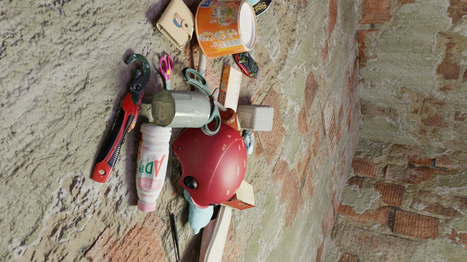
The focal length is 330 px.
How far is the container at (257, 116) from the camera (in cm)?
114.0
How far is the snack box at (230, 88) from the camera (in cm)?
103.8
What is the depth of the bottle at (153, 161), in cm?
74.7
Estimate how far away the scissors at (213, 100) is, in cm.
82.8
